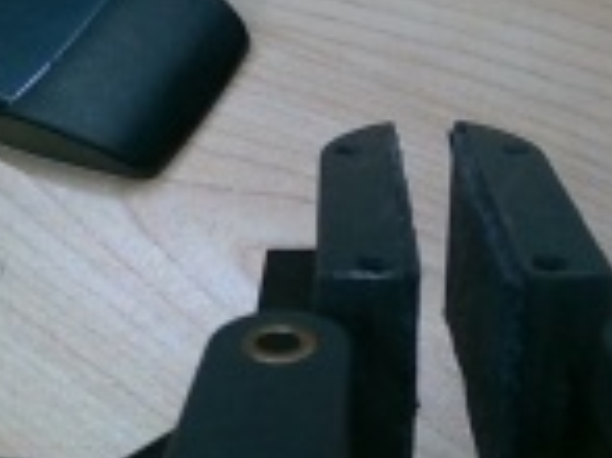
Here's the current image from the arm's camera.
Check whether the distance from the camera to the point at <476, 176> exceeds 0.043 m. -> yes
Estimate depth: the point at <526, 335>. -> approx. 7.3 cm
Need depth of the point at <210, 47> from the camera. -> approx. 17.5 cm
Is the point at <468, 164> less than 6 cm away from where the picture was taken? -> no
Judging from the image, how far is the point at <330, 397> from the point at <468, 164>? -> approx. 3.9 cm
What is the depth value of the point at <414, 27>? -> approx. 17.8 cm
